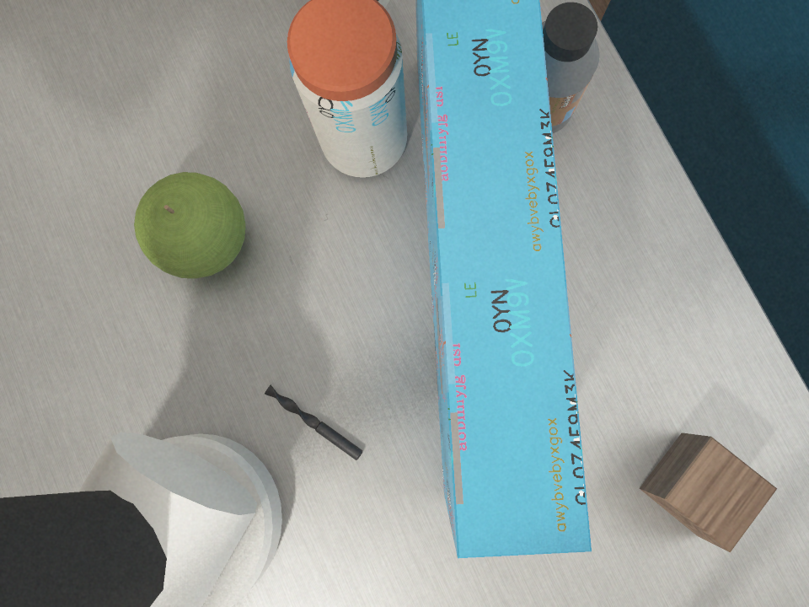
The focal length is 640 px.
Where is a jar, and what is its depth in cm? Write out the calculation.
Pixel: (350, 83)
Edge pixels: (298, 91), (404, 84)
Size in pixels = sqrt((404 - 298)**2 + (91 - 84)**2) = 106 px
Actual size ~ 5.9 cm
Depth = focal length * actual size / size in pixels = 640 * 5.9 / 106 = 35.6 cm
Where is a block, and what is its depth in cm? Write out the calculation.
Pixel: (708, 489)
Edge pixels: (682, 522), (735, 455)
Size in pixels = sqrt((735 - 682)**2 + (522 - 455)**2) = 85 px
Actual size ~ 5.2 cm
Depth = focal length * actual size / size in pixels = 640 * 5.2 / 85 = 39.2 cm
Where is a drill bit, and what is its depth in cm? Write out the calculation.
Pixel: (317, 425)
Edge pixels: (267, 389), (360, 456)
Size in pixels = sqrt((360 - 267)**2 + (456 - 389)**2) = 115 px
Actual size ~ 7.8 cm
Depth = focal length * actual size / size in pixels = 640 * 7.8 / 115 = 43.4 cm
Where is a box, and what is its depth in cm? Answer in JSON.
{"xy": [498, 282], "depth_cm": 26.8}
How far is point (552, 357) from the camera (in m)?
0.263
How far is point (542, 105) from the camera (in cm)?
27.9
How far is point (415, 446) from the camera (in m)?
0.435
